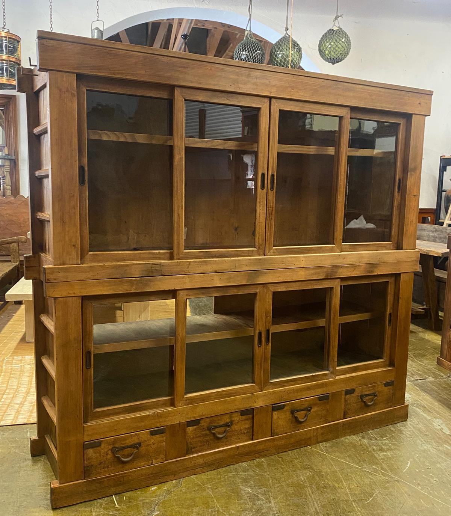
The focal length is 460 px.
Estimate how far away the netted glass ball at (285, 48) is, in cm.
231.2
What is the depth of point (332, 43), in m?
3.525
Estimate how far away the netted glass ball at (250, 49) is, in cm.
217.4
